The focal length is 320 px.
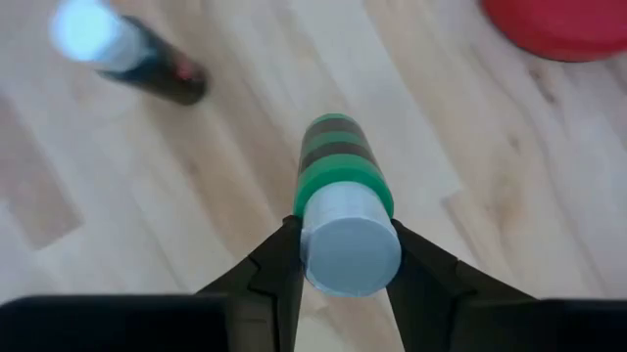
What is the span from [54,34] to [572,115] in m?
0.38

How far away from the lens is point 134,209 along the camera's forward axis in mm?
242

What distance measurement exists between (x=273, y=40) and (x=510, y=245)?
0.23m

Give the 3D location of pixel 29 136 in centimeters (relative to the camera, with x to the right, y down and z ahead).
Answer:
(-21.9, -3.3, 24.2)

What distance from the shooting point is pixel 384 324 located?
0.785ft

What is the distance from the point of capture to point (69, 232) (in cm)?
24.5

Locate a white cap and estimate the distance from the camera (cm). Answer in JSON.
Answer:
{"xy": [349, 243], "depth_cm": 8.2}

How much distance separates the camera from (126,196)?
0.792ft

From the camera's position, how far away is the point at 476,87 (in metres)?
0.23

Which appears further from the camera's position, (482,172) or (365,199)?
(482,172)

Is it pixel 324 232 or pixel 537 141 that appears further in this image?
pixel 537 141

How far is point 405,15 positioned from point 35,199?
0.31m

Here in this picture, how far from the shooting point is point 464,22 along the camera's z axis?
8.75 inches

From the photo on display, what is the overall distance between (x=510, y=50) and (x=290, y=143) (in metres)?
0.17

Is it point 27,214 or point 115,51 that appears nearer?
point 115,51

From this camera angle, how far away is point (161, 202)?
0.24 meters

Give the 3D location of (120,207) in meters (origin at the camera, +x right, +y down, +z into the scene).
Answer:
(-0.149, 0.022, 0.242)

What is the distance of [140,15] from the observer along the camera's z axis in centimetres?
23.2
